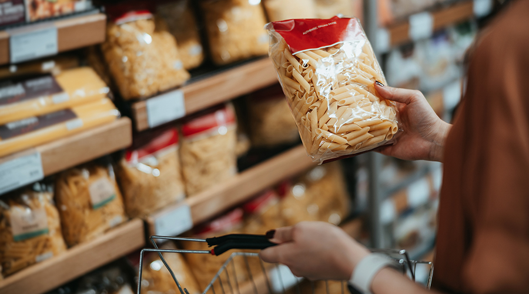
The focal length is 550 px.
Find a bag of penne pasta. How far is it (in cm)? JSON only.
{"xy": [332, 86], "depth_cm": 85.6}
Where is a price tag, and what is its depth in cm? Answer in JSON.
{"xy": [32, 42], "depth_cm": 102.7}
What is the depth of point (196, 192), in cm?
132.6
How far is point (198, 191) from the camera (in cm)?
132.6
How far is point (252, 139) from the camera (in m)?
1.496
